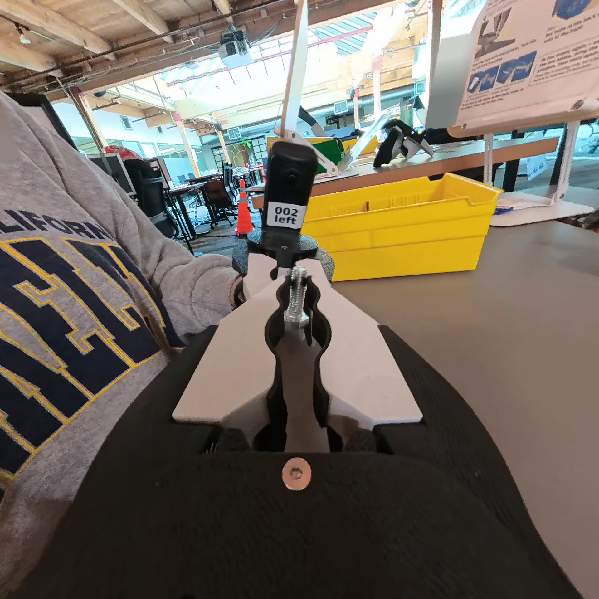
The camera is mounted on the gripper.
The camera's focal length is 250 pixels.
Given 6 m, is the spot at 596,148 nearer the camera than that?
=> yes
Depth reading at the spot at 135,441?
=> roughly 0.06 m
I wonder if the spot at 430,477 is further away from the camera than the spot at 328,7.
=> no
Say how far the spot at 209,245 is from the spot at 430,477.
=> roughly 3.88 m
Which is farther from the spot the photo was taken from, the spot at 521,346 or the spot at 209,245?
=> the spot at 209,245
